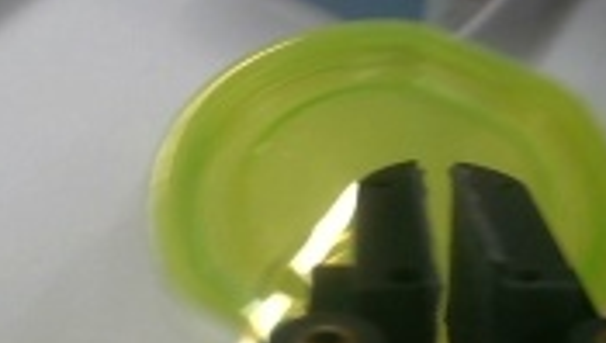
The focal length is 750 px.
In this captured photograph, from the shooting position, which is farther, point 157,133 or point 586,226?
point 157,133

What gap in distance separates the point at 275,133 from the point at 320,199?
20 mm

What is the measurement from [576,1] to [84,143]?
0.672ft

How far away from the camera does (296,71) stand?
0.618 ft

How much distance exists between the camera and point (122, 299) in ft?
0.716

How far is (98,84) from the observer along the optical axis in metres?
0.278

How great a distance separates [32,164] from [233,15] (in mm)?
99

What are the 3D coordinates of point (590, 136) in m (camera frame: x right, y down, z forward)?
(0.069, -0.008, 0.176)

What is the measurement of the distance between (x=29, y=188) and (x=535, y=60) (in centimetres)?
18.7

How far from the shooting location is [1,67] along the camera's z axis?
28.3 centimetres

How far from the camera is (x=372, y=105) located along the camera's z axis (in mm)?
189

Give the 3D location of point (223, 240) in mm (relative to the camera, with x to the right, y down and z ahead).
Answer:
(-17, 15, 164)

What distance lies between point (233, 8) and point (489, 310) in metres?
0.244

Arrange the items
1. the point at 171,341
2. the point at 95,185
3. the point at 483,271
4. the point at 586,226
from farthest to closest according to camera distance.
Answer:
the point at 95,185
the point at 171,341
the point at 586,226
the point at 483,271

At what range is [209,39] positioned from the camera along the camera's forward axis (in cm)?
29.5

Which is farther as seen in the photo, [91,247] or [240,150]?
[91,247]

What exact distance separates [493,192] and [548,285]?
0.031 metres

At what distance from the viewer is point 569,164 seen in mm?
179

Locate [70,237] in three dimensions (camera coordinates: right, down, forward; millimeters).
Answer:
(-69, 20, 233)

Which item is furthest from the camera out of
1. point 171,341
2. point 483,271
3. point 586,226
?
point 171,341

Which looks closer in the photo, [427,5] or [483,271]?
[483,271]

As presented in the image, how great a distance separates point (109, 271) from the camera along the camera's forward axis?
0.736ft

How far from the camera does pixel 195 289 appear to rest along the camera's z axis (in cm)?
15.2
